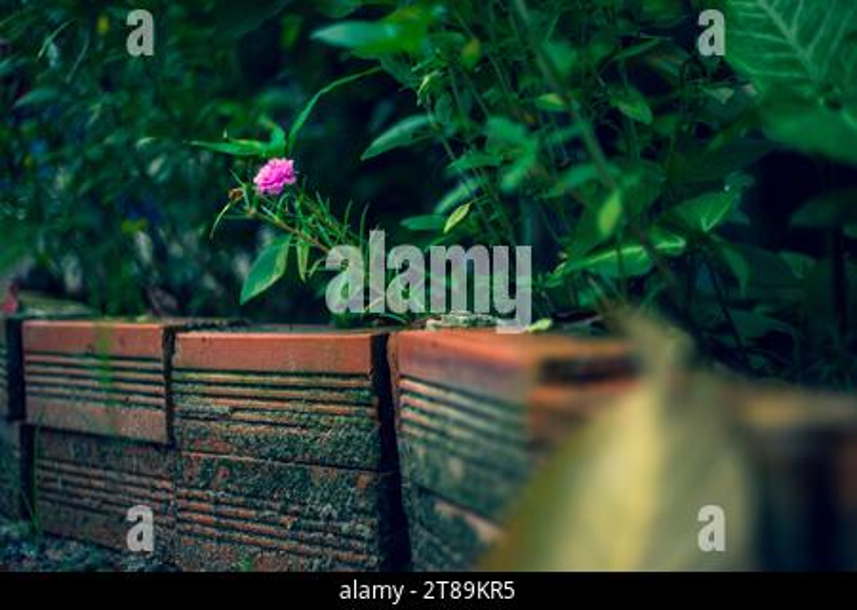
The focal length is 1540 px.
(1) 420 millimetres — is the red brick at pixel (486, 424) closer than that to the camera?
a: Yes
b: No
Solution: b
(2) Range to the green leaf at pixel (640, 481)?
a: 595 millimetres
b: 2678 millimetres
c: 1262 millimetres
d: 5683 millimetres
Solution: a
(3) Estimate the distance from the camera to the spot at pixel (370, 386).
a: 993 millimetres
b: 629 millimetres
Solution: a
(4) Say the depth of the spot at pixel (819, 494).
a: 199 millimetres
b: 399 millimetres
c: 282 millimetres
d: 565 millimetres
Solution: d
